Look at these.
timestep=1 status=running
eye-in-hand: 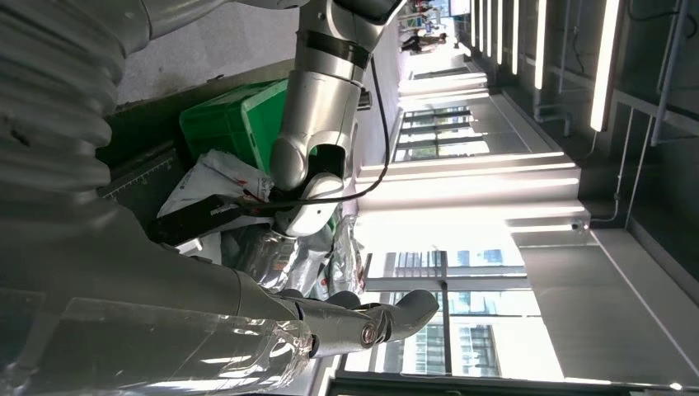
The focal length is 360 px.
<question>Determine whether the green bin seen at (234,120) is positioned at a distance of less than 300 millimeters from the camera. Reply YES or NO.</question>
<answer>NO</answer>
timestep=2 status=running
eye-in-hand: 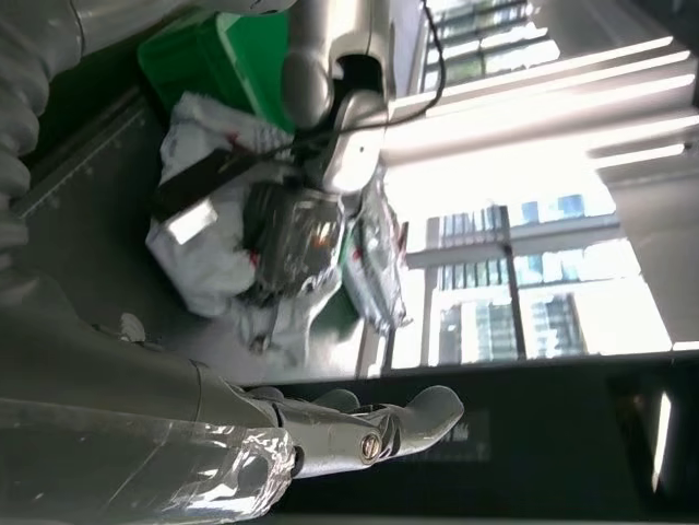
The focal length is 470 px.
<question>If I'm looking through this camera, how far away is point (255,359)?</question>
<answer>Around 630 millimeters</answer>
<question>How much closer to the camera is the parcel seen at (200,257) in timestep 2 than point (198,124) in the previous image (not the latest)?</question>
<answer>81 millimeters</answer>
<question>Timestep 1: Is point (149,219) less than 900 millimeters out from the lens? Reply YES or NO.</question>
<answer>YES</answer>
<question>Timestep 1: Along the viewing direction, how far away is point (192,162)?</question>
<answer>Around 563 millimeters</answer>
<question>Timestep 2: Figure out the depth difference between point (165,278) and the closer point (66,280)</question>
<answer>Around 114 millimeters</answer>
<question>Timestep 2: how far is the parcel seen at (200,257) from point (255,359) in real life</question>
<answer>Around 214 millimeters</answer>
